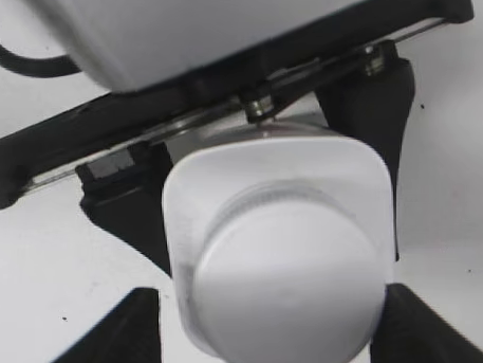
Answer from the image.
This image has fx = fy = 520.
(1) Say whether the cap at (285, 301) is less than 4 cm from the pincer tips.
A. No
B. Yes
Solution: B
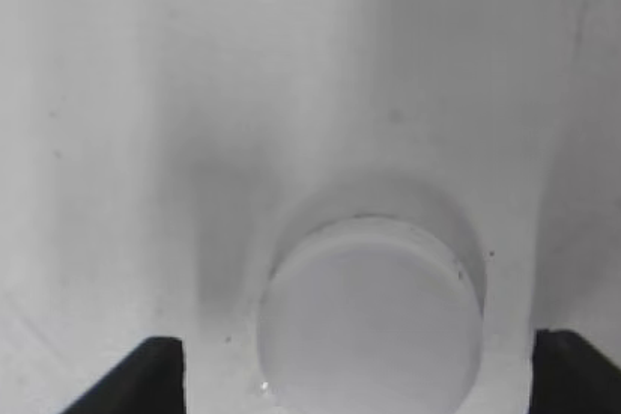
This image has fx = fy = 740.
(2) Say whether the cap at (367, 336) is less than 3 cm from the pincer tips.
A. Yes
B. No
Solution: A
